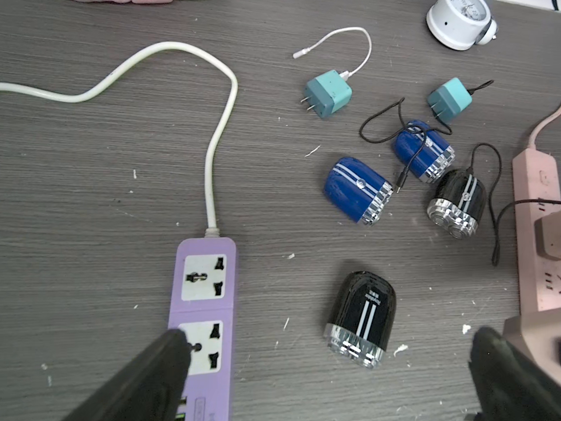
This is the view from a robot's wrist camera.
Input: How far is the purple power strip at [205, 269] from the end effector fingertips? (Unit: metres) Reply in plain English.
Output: Straight-line range from the fingertips to the purple power strip at [205, 269]: 0.188 meters.
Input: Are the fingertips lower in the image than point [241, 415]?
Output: No.
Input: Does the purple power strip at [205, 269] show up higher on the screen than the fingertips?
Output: Yes.
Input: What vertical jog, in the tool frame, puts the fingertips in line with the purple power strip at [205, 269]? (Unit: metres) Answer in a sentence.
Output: In the tool frame, the vertical correction needed to align with the purple power strip at [205, 269] is 0.091 meters down.
